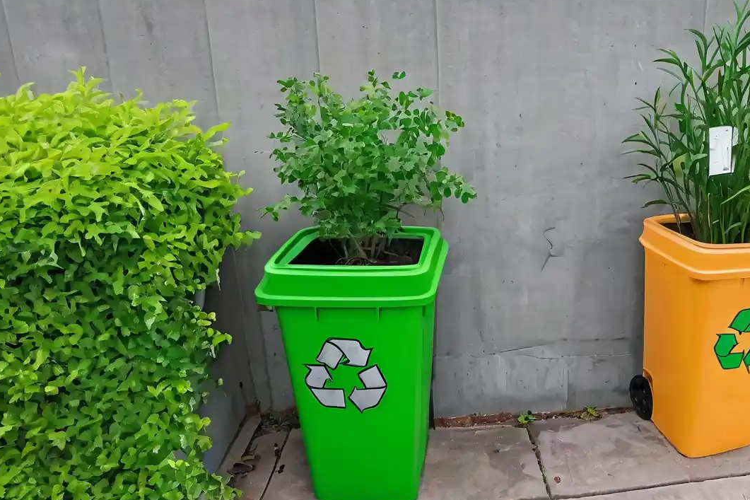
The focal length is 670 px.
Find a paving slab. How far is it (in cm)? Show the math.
Pixel: (442, 479)
Opposite edges: (268, 489), (536, 462)
Apparent size = sqrt((536 - 268)^2 + (489 - 462)^2) = 269 px
Real size ≈ 80.2 cm
Distance = focal length * real size / apparent size = 670 * 80.2 / 269 = 199.8 cm
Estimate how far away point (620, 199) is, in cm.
209.8
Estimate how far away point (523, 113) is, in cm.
200.2
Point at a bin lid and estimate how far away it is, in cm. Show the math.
Pixel: (352, 278)
Opposite edges: (258, 285), (440, 270)
Apparent size = sqrt((440 - 258)^2 + (285 - 270)^2) = 183 px
Real size ≈ 44.9 cm
Distance = focal length * real size / apparent size = 670 * 44.9 / 183 = 164.4 cm
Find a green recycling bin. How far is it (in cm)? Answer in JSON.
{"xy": [358, 365], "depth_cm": 170.8}
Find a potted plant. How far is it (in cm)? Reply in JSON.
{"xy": [361, 281], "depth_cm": 162.8}
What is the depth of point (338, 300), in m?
1.64
